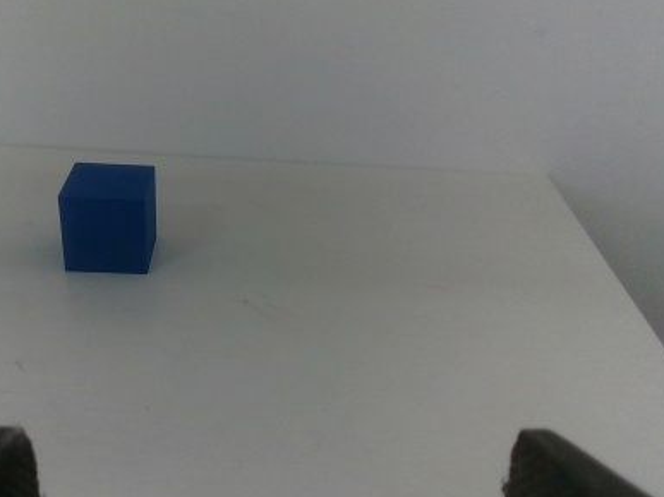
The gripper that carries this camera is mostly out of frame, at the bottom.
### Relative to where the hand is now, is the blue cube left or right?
left

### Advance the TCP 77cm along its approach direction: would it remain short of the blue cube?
no

